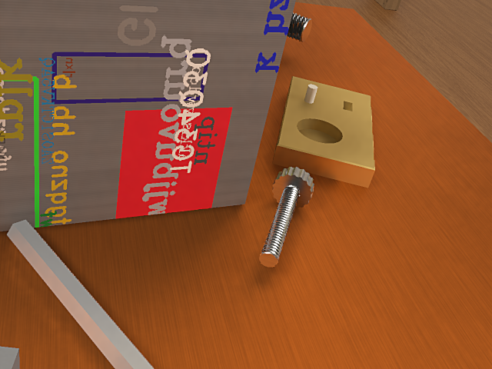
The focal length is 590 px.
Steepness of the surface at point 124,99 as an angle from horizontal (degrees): 90°
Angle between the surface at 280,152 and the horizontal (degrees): 90°
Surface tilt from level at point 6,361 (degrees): 0°
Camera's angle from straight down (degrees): 56°
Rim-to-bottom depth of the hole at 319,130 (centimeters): 0.5 centimetres
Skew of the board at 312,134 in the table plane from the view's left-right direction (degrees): 81°
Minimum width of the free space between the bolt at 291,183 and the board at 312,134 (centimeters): 2.1 centimetres
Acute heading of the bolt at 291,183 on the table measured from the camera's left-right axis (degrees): 75°
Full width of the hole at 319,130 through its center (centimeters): 2.0 centimetres
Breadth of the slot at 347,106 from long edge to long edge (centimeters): 0.4 centimetres
